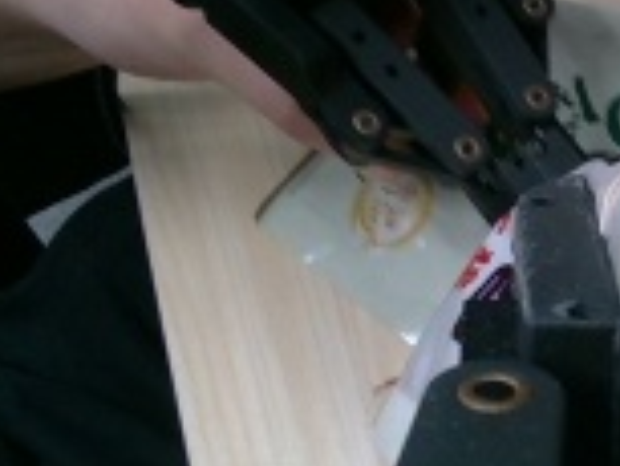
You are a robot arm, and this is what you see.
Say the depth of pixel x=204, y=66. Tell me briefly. From the lens, pixel x=204, y=66 is about 24.7 centimeters away.
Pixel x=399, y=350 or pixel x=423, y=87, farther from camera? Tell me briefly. Of pixel x=399, y=350 and pixel x=423, y=87, the one with the larger depth is pixel x=399, y=350.
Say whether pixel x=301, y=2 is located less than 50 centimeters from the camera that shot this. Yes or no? yes
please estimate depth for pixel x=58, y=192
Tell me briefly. From where the picture was taken, pixel x=58, y=192 is about 158.1 centimeters away.
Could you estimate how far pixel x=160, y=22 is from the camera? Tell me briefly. The camera is separated from pixel x=160, y=22 by 25.0 centimeters.
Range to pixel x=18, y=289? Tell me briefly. Pixel x=18, y=289 lies at roughly 43.3 centimeters from the camera.
